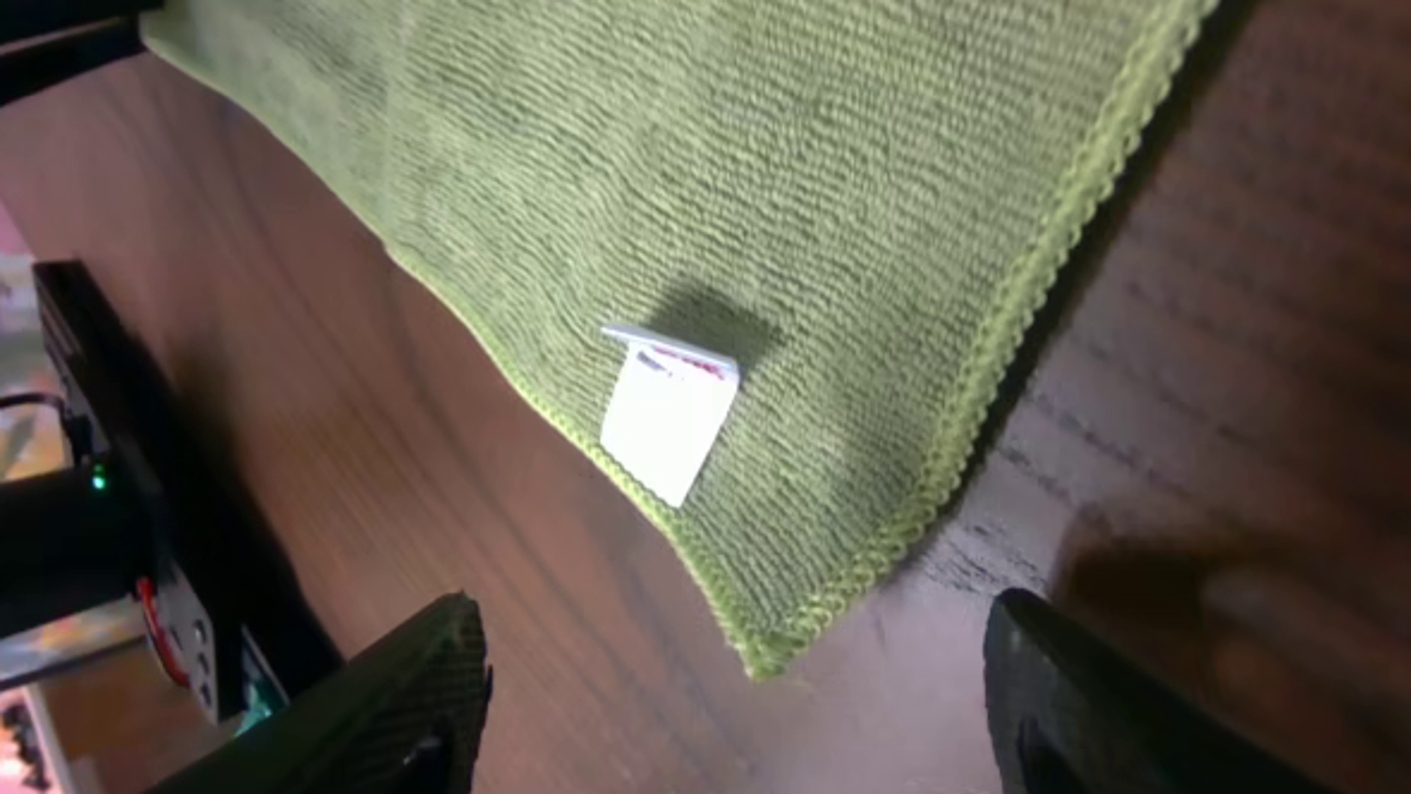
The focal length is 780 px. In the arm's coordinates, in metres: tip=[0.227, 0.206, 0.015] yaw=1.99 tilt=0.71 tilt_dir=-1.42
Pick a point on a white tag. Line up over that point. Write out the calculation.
White tag: at (675, 388)
Spot straight below the gripper: (839, 571)
Offset right in the image ~ -0.032 m
Offset up in the image ~ 0.022 m
Image right, in the arm's axes = (cos(yaw), sin(yaw)) = (cos(1.99), sin(1.99)) = (-0.407, 0.913)
Image up, in the arm's axes = (-sin(yaw), cos(yaw)) = (-0.913, -0.407)
Move = offset right * image right + offset up * image up = -0.032 * (-0.407, 0.913) + 0.022 * (-0.913, -0.407) = (-0.007, -0.038) m
New position = tip + move = (0.227, 0.206) + (-0.007, -0.038) = (0.220, 0.168) m
Length of the move = sqrt((-0.007)**2 + (-0.038)**2) = 0.039 m
Lined up before moving (within 0.02 m)? 0.039 >= 0.02, so no
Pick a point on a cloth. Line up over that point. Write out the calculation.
Cloth: at (756, 147)
Spot straight below the gripper: (839, 571)
Offset right in the image ~ -0.018 m
Offset up in the image ~ 0.061 m
Image right, in the arm's axes = (cos(yaw), sin(yaw)) = (cos(1.99), sin(1.99)) = (-0.407, 0.913)
Image up, in the arm's axes = (-sin(yaw), cos(yaw)) = (-0.913, -0.407)
Move = offset right * image right + offset up * image up = -0.018 * (-0.407, 0.913) + 0.061 * (-0.913, -0.407) = (-0.048, -0.041) m
New position = tip + move = (0.227, 0.206) + (-0.048, -0.041) = (0.179, 0.165) m
Length of the move = sqrt((-0.048)**2 + (-0.041)**2) = 0.063 m
Lined up before moving (within 0.02 m)? 0.063 >= 0.02, so no
